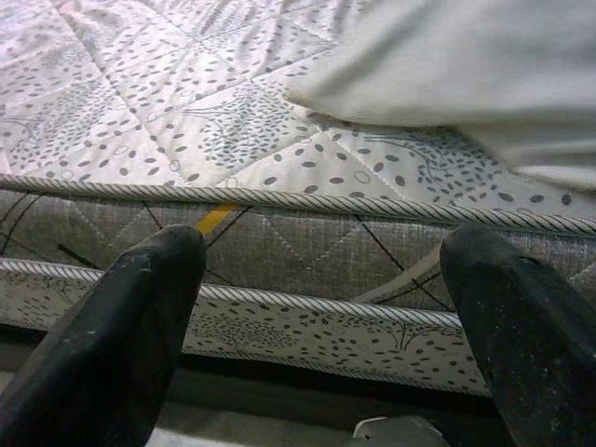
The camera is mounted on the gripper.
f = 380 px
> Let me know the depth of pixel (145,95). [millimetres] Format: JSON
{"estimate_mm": 326}
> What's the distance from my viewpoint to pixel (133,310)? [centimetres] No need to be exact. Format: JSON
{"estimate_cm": 6}
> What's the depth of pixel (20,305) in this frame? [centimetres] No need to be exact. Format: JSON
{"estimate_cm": 35}
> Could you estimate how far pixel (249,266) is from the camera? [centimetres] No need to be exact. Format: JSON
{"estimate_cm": 25}
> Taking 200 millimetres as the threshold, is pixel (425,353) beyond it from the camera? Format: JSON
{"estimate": true}
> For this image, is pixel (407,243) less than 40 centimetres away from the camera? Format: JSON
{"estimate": true}
